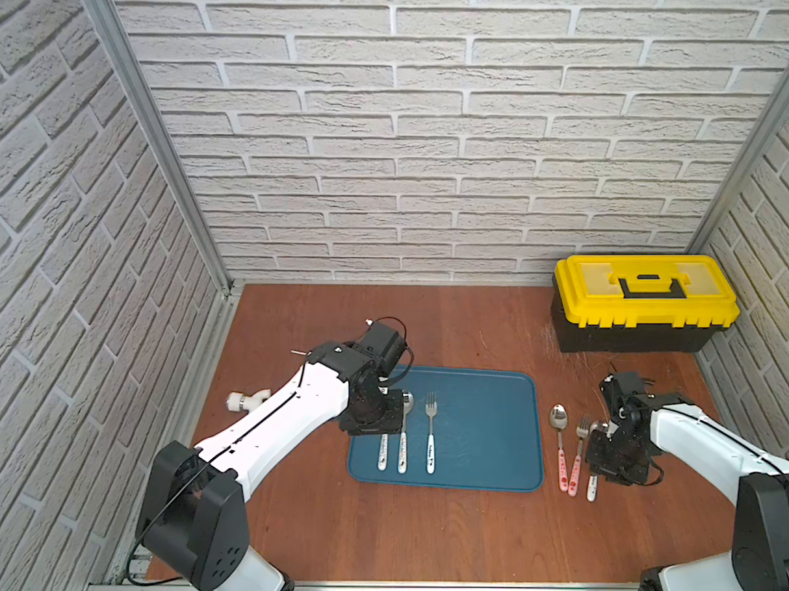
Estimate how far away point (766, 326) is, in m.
0.931
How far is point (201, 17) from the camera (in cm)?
79.4
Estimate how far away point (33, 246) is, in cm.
64.9
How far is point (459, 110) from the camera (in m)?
0.914
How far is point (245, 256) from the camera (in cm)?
120.1
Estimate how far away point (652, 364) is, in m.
1.077
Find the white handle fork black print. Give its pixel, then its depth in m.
(431, 406), 0.997 m
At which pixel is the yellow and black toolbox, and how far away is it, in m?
(600, 304), 0.977 m
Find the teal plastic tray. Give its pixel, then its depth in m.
(487, 422), 0.978 m
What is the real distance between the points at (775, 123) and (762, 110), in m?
0.037
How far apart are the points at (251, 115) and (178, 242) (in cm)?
33.1
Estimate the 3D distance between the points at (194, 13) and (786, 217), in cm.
111.4
